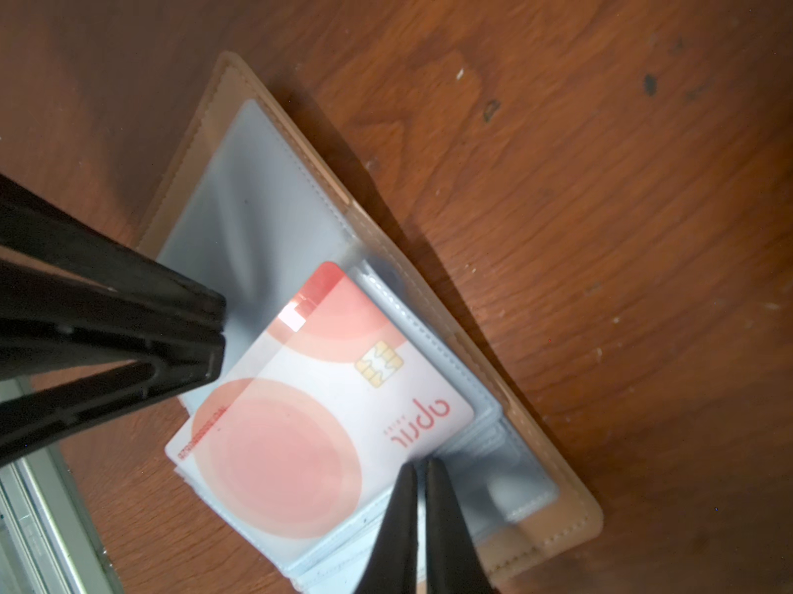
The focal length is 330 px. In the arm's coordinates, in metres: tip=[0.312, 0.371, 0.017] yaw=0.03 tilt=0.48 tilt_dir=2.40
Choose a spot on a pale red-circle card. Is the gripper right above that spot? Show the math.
Pale red-circle card: pixel (325, 391)
Spot straight below the gripper: (428, 461)
Gap right in the image ≈ -0.030 m
Gap up in the image ≈ 0.020 m
Image right, in the arm's axes = (cos(yaw), sin(yaw)) = (cos(0.03), sin(0.03)) = (1.000, 0.030)
Image up, in the arm's axes = (-sin(yaw), cos(yaw)) = (-0.030, 1.000)
Move = gap right × image right + gap up × image up = -0.030 × (1.000, 0.030) + 0.020 × (-0.030, 1.000) = (-0.031, 0.019) m
New position = tip + move = (0.312, 0.371) + (-0.031, 0.019) = (0.281, 0.390) m
Length of the move = √((-0.031)² + 0.019²) = 0.036 m
Lined up (within 0.02 m)? 0.036 ≥ 0.02, so no
